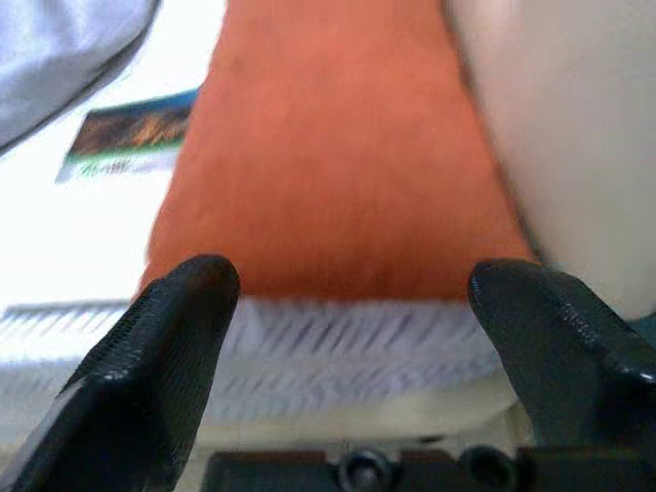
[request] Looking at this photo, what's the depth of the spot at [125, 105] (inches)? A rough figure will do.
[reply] The spot at [125, 105] sits about 19 in away.
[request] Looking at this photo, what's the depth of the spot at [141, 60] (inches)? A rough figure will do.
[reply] The spot at [141, 60] sits about 20 in away.
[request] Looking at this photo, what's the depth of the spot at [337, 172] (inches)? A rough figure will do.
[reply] The spot at [337, 172] sits about 9 in away.
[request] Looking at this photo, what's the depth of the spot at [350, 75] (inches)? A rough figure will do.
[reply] The spot at [350, 75] sits about 10 in away.
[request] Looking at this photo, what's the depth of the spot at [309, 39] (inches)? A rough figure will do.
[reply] The spot at [309, 39] sits about 11 in away.
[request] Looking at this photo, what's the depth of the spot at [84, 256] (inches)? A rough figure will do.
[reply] The spot at [84, 256] sits about 14 in away.
